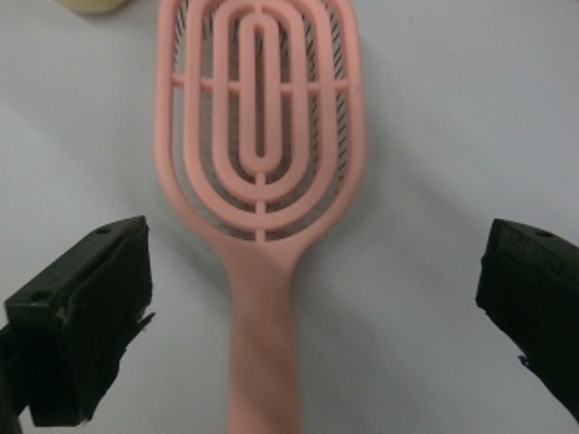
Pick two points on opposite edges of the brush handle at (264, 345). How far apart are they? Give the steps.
Actual size ≈ 2.1 cm
Edge pixels: (232, 345), (294, 345)
Size in pixels = 294 − 232 = 62 px
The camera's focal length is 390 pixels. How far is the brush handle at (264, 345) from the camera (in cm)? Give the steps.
Distance = focal length × actual size ÷ size in pixels = 390 × 2.1 ÷ 62 = 13.2 cm
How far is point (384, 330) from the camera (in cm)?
16.1
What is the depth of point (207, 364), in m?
0.152
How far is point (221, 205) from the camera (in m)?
0.133
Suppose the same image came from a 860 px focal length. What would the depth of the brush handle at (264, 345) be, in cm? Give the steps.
Distance = focal length × actual size ÷ size in pixels = 860 × 2.1 ÷ 62 = 29.1 cm
